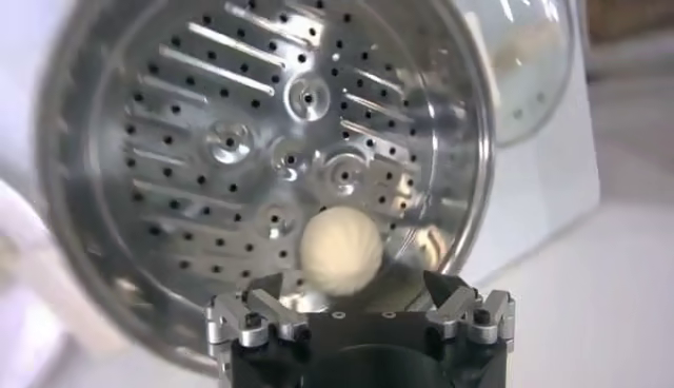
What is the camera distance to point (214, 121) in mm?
262

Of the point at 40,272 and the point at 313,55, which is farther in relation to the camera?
the point at 313,55

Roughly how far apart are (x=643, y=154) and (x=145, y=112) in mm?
1047

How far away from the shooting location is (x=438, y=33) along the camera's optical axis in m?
0.262

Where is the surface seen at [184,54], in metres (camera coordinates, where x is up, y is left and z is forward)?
(0.104, 0.111, 0.246)

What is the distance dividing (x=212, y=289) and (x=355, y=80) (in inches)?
8.32

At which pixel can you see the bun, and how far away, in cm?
(339, 250), 26.7 cm

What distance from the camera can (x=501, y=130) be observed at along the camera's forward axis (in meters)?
0.543

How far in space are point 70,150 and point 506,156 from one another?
564 mm

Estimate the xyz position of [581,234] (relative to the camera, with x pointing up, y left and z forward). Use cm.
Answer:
(-6.3, -44.7, 63.5)

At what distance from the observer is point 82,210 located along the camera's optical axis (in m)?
0.212

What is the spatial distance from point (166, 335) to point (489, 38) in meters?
0.550

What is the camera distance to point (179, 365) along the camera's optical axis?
0.213m

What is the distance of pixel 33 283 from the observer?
20.3 centimetres

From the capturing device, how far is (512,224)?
0.598 m

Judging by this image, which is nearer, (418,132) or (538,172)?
(418,132)

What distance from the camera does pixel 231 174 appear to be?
0.898ft

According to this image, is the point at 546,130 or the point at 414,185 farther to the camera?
the point at 546,130
